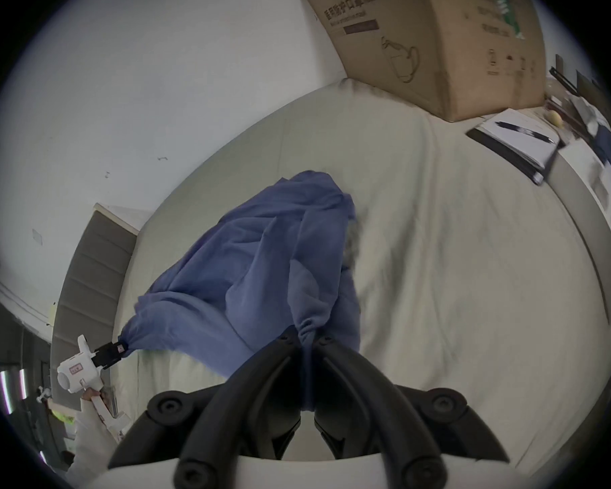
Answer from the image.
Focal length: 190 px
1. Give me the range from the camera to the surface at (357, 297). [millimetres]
Its depth is about 199 mm.
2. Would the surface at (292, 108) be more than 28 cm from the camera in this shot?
yes
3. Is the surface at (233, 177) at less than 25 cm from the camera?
no
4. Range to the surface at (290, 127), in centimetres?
Depth: 50.2 cm.
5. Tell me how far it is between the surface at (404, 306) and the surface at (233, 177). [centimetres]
I'd say 50.7 cm.
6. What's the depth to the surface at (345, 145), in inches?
13.4 in from the camera.
